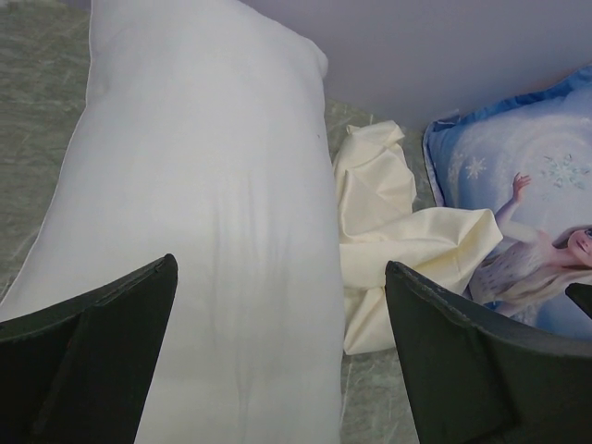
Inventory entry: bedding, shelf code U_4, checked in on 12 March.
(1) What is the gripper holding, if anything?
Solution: Nothing that can be seen
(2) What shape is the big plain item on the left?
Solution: It is roughly rectangular, with soft, rounded corners.
(3) If you measured from the camera, how much farther would the surface at [332, 78] be than the surface at [71, 160]? Report lengths in inches. Just the number.
Solution: 16.1
(4) Please compute the straight-line distance between the surface at [419, 351] and the pillow located at [203, 231]. Report lengths in inches. Just the number.
Solution: 7.5
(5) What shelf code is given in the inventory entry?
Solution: U_4
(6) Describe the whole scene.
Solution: A large, plain white pillow lies on a grey floor, with a crumpled cream cloth beside it. On the right is a blue cushion with snowflakes and a cartoon figure printed on it. Two dark gripper fingers reach in from the lower part of the view, and a greyish surface runs along the top.
(7) Camera distance of the pillow located at [203, 231]? Report lengths in inches. Just the number.
Solution: 10.4
(8) Along the viewing direction, how far away is the surface at [419, 351]? Report lengths in inches. Just the number.
Solution: 4.3
